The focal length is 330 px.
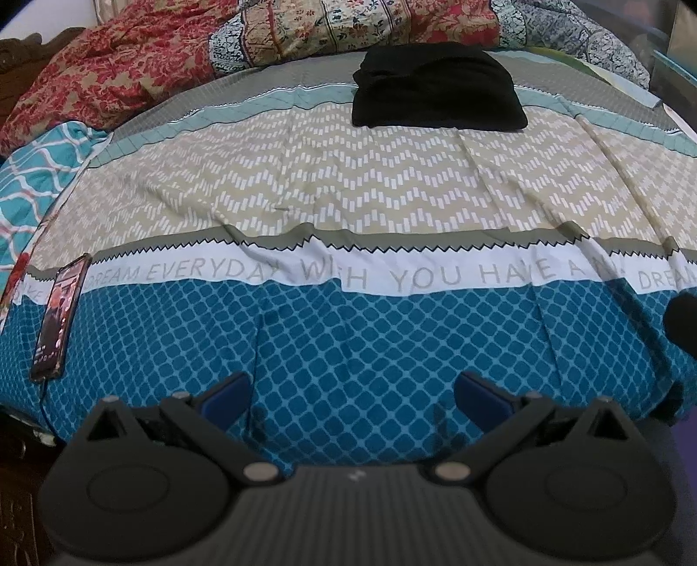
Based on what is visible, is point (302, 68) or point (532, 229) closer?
point (532, 229)

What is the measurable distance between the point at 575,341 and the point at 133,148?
0.67m

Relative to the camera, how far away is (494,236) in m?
0.24

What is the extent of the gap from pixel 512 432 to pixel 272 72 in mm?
679

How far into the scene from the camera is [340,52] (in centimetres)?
53.8

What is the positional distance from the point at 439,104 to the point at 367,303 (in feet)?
0.92

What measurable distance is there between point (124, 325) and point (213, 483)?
23.6 cm

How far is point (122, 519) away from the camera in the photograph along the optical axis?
36 millimetres

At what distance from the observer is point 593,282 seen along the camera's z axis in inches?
8.05

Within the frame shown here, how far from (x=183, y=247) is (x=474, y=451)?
282 millimetres

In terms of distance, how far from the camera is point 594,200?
25.1cm

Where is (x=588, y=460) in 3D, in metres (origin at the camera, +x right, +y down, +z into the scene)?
(0.052, 0.036, 0.052)

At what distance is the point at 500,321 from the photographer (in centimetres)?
19.9

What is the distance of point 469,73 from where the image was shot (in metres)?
0.32

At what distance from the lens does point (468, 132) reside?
0.34 meters

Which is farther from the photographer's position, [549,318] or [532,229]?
[532,229]

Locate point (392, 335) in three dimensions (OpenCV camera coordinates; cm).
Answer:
(2.2, 2.3, 20.4)

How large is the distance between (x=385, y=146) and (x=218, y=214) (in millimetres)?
194

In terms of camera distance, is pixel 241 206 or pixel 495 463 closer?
pixel 495 463

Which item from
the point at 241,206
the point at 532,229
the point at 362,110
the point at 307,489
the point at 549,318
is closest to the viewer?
the point at 307,489

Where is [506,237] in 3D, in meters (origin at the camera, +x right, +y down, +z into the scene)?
(0.122, -0.050, 0.241)

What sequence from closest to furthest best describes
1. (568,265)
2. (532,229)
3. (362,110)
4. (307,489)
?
(307,489), (568,265), (532,229), (362,110)

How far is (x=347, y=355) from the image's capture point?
193 mm
